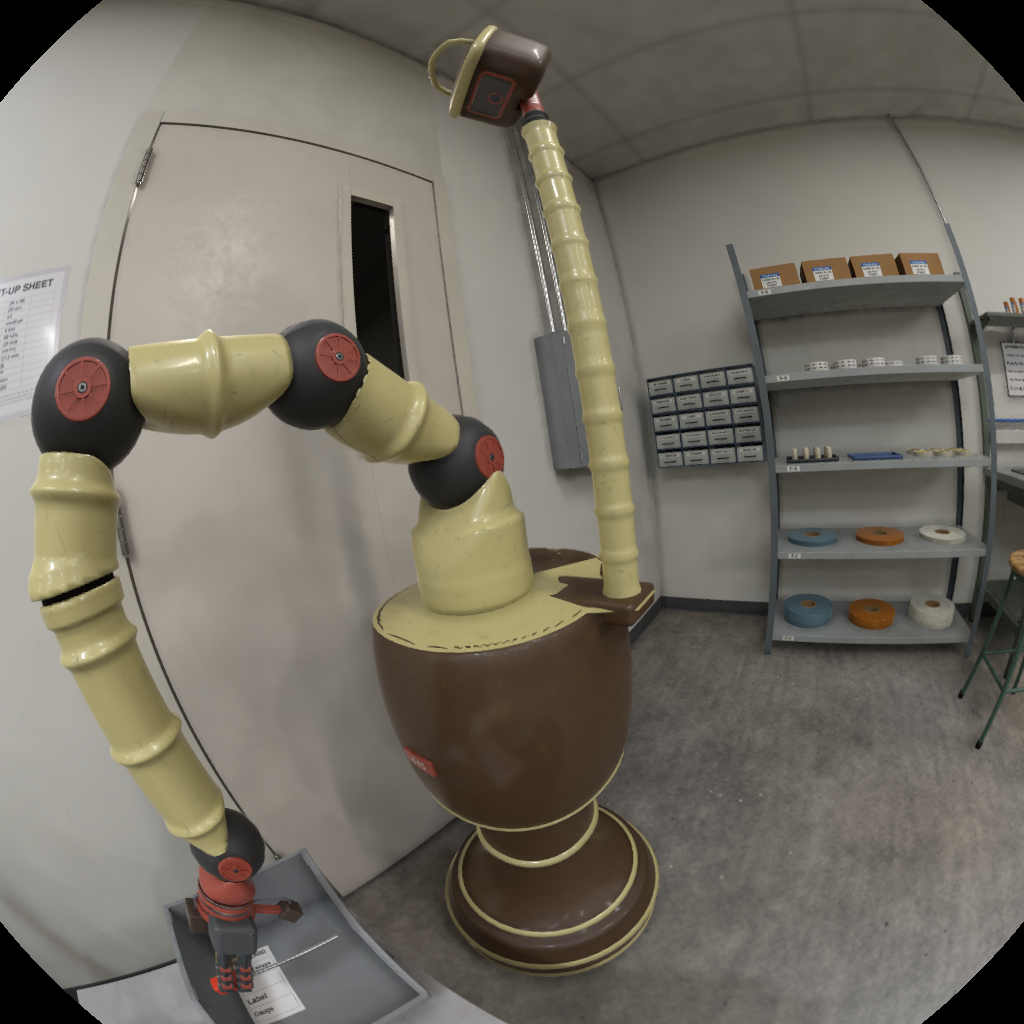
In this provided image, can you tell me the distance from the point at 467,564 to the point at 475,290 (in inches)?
42.68

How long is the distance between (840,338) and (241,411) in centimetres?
241.5

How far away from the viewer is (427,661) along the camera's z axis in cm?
40.4

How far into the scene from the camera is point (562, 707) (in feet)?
1.336

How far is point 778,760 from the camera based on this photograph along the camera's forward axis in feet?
3.191

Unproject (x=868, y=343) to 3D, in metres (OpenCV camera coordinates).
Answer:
(1.857, -0.878, 1.326)

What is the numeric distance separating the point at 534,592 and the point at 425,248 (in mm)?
1079

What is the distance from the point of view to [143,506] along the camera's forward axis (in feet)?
1.637

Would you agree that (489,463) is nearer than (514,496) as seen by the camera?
Yes

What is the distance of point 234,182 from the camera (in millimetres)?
535

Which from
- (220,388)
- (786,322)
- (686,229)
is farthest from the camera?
(686,229)

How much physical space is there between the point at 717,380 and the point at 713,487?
64.4cm

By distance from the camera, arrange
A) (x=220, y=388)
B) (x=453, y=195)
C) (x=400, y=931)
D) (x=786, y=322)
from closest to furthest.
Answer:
(x=220, y=388)
(x=400, y=931)
(x=453, y=195)
(x=786, y=322)

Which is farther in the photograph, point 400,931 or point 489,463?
point 400,931

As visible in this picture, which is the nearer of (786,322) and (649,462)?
(786,322)

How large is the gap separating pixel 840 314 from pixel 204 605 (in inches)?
108.08

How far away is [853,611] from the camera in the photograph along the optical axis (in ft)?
4.736

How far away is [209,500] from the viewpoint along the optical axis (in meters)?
0.606

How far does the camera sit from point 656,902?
615mm

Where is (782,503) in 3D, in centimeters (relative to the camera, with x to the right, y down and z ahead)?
(150.7, -4.7, 184.7)

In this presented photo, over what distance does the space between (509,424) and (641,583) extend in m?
0.925

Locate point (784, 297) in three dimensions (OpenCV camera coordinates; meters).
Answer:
(1.236, -0.973, 1.308)

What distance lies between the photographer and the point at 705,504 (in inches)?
84.65
